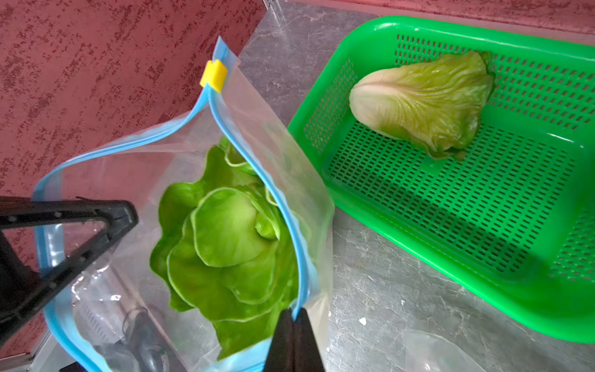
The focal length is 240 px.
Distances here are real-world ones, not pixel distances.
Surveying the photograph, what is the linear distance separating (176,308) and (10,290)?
3.00 inches

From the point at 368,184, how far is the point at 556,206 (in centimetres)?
22.3

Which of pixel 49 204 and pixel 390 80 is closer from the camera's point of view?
pixel 49 204

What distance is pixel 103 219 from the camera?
0.416 ft

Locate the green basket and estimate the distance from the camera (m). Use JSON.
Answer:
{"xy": [439, 220], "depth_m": 0.338}

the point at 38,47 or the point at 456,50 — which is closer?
the point at 456,50

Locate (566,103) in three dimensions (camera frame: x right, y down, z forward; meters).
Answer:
(0.319, -0.091, 0.296)

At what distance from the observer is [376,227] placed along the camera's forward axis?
10.84 inches

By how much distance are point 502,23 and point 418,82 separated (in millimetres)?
248

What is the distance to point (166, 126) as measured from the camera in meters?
0.134

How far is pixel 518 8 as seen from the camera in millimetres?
388

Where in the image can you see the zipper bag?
(265, 130)

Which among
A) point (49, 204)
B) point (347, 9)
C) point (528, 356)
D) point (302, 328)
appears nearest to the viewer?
point (302, 328)

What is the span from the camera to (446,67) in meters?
0.302

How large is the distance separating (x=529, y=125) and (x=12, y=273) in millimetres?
522

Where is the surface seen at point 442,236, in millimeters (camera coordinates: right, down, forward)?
(199, 65, 333)

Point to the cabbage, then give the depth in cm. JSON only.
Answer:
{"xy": [425, 101], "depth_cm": 30.3}

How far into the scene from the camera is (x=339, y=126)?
42.1 cm

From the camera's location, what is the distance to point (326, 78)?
1.177 feet

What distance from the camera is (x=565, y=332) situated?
0.203m
